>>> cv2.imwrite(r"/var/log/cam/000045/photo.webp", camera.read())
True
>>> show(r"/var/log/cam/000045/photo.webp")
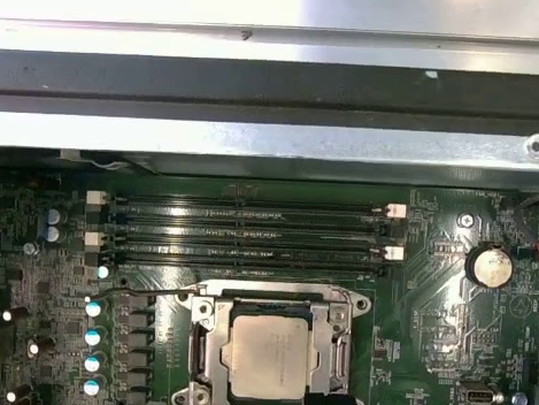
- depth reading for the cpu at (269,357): 23.1 centimeters
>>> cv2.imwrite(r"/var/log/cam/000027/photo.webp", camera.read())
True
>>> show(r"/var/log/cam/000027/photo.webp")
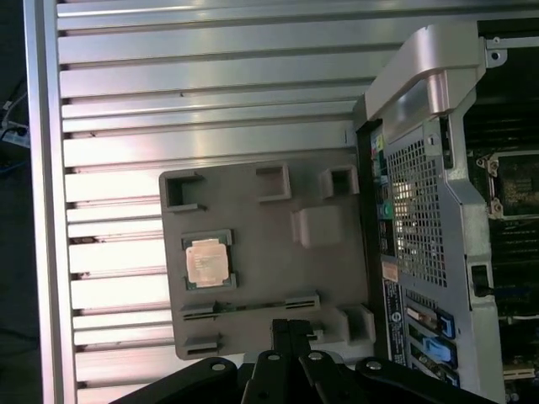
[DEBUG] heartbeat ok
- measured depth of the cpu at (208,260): 35.2 centimeters
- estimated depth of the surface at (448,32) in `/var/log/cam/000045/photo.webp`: 26.2 centimeters
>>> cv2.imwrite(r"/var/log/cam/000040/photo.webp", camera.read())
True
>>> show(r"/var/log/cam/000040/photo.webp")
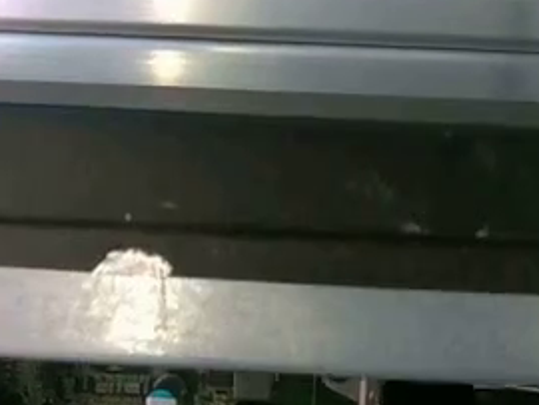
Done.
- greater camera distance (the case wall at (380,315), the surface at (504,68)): the surface at (504,68)
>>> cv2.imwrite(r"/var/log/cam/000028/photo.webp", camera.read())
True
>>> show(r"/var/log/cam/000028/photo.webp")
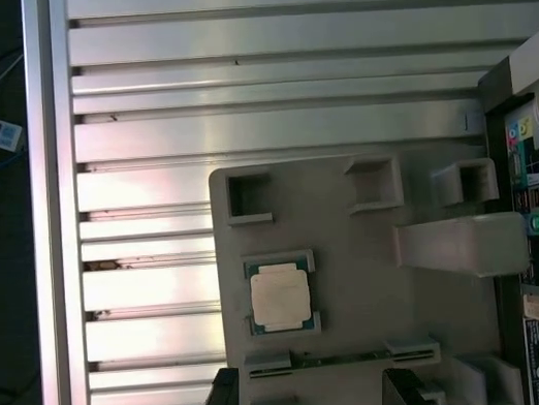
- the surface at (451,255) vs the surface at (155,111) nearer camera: the surface at (451,255)
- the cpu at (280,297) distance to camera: 30.3 centimeters
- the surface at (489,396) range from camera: 27.7 centimeters
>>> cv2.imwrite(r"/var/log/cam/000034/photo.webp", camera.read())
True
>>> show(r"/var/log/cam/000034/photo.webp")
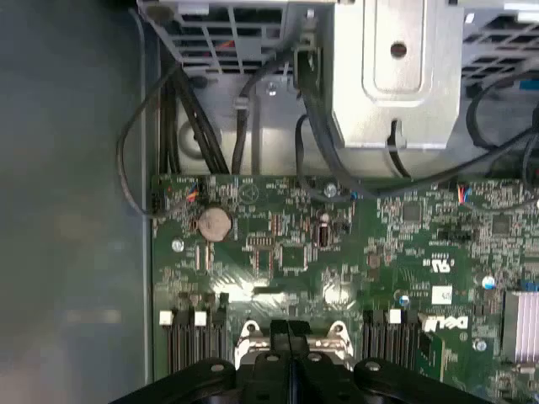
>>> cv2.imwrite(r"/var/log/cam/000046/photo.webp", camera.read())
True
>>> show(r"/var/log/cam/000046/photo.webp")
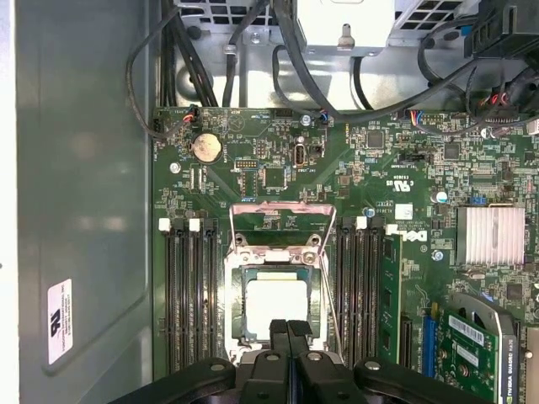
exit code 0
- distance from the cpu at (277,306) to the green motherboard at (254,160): 10.7 centimeters
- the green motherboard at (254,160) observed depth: 24.6 centimeters
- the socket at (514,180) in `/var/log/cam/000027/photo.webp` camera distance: 36.4 centimeters
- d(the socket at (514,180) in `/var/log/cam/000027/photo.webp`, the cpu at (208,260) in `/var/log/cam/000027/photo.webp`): 34.5 centimeters
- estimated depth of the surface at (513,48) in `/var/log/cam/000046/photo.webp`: 18.8 centimeters
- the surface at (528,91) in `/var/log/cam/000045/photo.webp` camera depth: 8.8 centimeters
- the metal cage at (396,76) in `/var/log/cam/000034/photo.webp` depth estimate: 12.4 centimeters
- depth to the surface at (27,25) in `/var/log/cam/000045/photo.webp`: 27.4 centimeters
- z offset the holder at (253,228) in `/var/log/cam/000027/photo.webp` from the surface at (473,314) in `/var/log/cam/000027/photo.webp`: 16.2 centimeters
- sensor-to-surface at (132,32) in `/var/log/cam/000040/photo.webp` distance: 23.4 centimeters
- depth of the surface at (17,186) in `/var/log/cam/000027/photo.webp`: 116.6 centimeters
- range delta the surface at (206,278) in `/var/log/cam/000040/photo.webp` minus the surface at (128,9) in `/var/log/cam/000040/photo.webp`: -17.4 centimeters
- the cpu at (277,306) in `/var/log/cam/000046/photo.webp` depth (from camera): 24.1 centimeters
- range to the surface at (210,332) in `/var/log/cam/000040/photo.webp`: 6.0 centimeters
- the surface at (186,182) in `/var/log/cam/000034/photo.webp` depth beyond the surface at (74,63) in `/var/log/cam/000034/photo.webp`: 8.0 centimeters
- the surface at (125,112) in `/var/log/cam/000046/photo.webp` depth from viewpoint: 20.2 centimeters
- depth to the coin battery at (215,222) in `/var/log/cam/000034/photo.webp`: 20.5 centimeters
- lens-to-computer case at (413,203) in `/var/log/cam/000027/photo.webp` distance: 27.9 centimeters
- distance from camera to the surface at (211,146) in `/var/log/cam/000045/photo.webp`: 9.2 centimeters
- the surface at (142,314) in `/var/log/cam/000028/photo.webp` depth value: 32.6 centimeters
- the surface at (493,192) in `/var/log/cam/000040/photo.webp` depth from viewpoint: 5.5 centimeters
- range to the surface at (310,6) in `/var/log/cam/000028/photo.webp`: 34.9 centimeters
